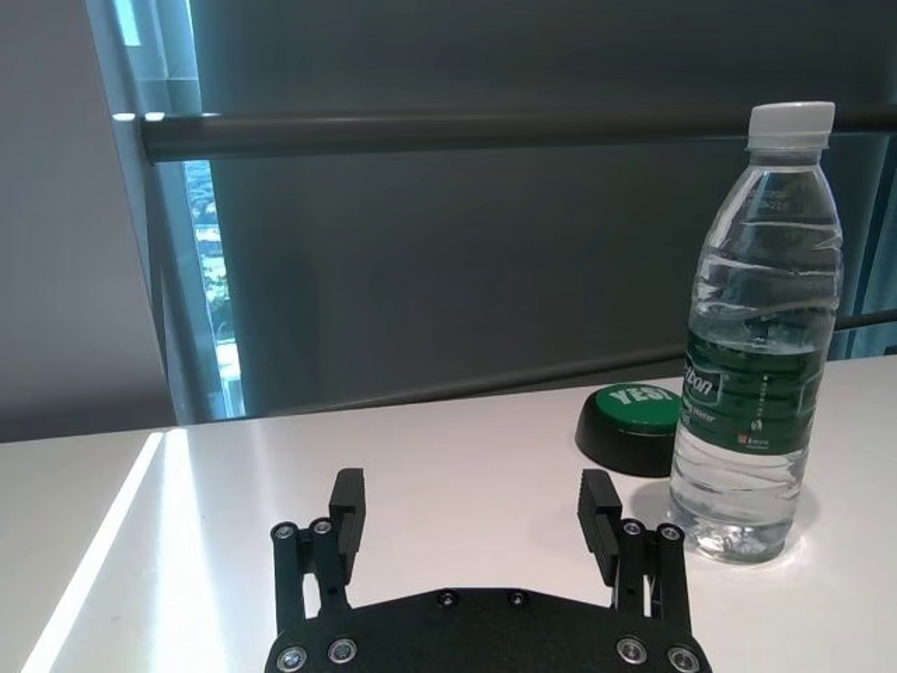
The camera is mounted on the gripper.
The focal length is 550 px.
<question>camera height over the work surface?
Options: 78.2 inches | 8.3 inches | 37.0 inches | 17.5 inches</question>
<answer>8.3 inches</answer>
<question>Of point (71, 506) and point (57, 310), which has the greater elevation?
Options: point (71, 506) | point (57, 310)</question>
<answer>point (57, 310)</answer>
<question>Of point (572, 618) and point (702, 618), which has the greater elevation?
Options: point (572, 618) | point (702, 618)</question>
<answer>point (572, 618)</answer>
